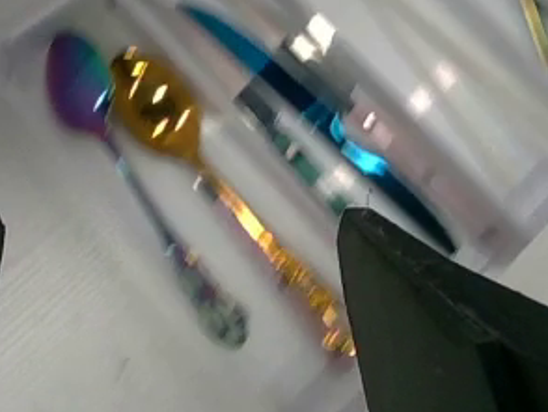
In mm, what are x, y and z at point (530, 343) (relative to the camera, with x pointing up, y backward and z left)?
(-14, -82, -27)

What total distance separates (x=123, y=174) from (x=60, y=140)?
0.041 meters

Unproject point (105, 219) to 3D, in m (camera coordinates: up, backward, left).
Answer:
(-0.007, -0.400, 0.094)

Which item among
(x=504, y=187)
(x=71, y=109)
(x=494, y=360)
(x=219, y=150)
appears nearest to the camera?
(x=494, y=360)

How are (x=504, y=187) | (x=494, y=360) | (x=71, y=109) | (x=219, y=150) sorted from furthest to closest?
(x=504, y=187)
(x=219, y=150)
(x=71, y=109)
(x=494, y=360)

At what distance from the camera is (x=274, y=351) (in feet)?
1.328

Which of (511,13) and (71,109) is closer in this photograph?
(71,109)

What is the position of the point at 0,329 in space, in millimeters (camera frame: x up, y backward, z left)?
(-66, -383, 146)

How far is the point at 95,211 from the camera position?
39.9 cm

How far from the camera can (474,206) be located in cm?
43.9

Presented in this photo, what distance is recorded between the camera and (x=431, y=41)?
1.492 ft

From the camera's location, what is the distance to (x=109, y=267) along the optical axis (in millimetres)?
399

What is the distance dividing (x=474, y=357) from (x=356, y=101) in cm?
36.2

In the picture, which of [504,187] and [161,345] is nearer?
[161,345]

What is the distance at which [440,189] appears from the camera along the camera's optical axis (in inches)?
17.16

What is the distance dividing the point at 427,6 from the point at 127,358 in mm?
278

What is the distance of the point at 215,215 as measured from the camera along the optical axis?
40.8 centimetres

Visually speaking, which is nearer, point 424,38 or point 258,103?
point 258,103

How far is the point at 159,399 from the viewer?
0.392 meters

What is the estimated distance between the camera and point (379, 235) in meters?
0.127

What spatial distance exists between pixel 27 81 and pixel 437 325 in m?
0.356

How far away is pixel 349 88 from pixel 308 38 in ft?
0.129
